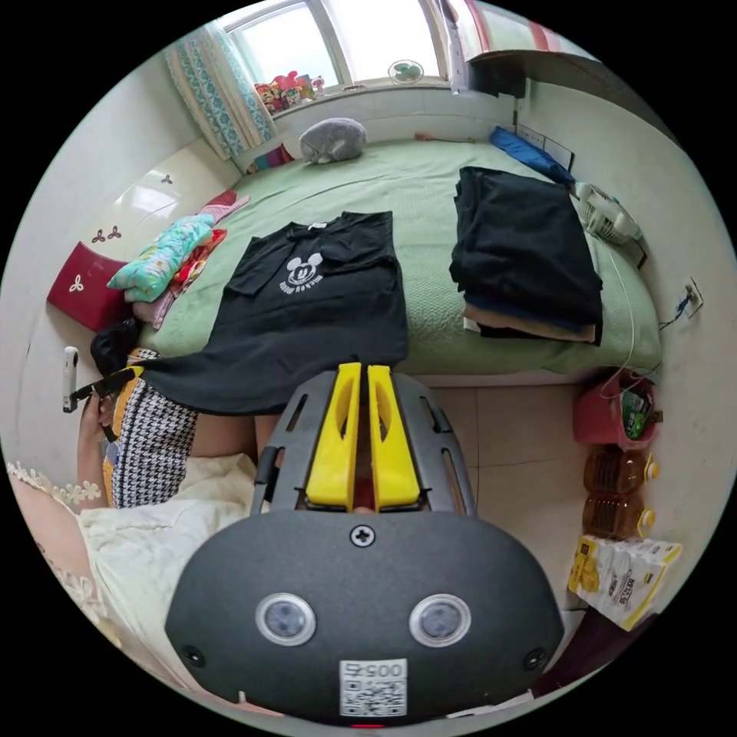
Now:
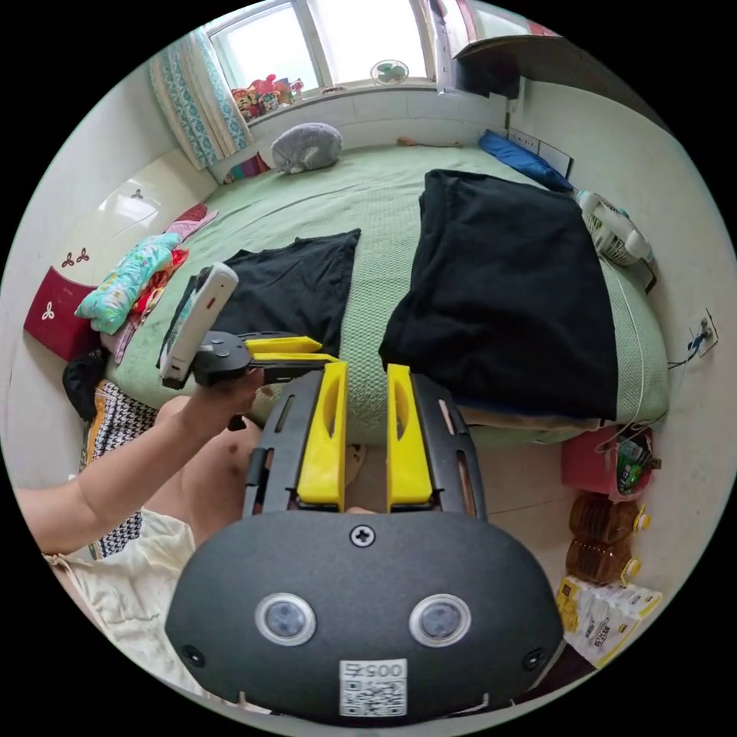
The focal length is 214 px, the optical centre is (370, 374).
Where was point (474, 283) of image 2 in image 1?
[500, 236]
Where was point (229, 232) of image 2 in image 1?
[271, 212]
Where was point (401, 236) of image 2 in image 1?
[436, 214]
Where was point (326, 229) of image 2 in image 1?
[370, 208]
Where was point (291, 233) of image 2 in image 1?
[338, 211]
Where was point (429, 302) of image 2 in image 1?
[475, 245]
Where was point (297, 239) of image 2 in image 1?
[347, 214]
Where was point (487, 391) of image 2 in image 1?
[515, 297]
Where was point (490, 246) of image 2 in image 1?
[508, 217]
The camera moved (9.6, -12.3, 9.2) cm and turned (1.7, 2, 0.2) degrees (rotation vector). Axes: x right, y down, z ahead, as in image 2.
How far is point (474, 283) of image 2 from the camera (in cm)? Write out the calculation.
Same point in image 1: (500, 236)
Lens distortion: too large to triangulate
Estimated depth ≈ 18.6 cm
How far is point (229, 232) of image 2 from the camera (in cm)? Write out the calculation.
Same point in image 1: (271, 212)
Lens distortion: too large to triangulate
Estimated depth ≈ 63.9 cm
